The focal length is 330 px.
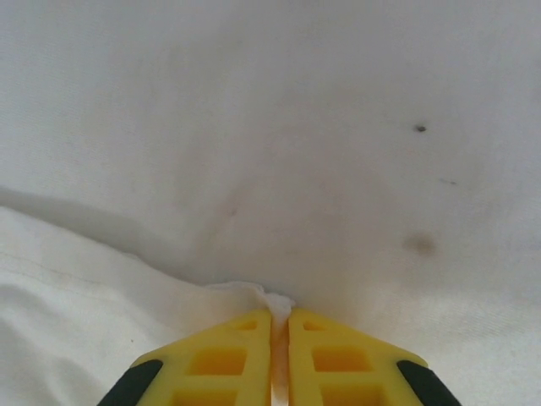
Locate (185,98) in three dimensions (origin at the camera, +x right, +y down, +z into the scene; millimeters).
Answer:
(-22, -25, 80)

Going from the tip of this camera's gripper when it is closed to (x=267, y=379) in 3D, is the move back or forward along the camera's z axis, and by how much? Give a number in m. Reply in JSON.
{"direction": "back", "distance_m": 0.034}

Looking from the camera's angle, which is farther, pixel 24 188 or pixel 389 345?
pixel 24 188

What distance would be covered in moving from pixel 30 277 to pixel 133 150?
0.196ft

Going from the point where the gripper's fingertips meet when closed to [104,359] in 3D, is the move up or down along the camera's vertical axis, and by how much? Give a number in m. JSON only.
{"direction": "down", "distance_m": 0.018}

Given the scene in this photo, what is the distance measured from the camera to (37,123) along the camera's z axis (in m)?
0.089

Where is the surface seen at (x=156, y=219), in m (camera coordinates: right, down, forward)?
(-0.033, 0.004, 0.092)

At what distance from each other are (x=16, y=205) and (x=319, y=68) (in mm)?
97

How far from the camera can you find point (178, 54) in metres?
0.077

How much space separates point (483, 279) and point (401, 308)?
0.82 inches

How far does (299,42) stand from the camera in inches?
2.84

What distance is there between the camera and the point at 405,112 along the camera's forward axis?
0.073 m

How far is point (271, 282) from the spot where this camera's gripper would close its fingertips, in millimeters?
14

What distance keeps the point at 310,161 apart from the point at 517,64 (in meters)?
0.046

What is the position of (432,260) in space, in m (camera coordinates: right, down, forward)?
(0.039, 0.014, 0.082)

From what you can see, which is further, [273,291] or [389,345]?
[273,291]

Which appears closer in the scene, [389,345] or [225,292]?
[389,345]

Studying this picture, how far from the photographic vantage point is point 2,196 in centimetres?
9.9

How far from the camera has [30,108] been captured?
0.088m

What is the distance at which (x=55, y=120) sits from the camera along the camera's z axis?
0.088 m

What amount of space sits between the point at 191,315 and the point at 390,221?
0.208 feet

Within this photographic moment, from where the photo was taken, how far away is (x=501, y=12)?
6.4 centimetres

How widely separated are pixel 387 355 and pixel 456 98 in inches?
2.17

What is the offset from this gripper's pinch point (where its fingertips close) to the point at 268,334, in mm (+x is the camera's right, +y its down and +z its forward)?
(-3, -6, -18)

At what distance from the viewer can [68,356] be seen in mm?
114
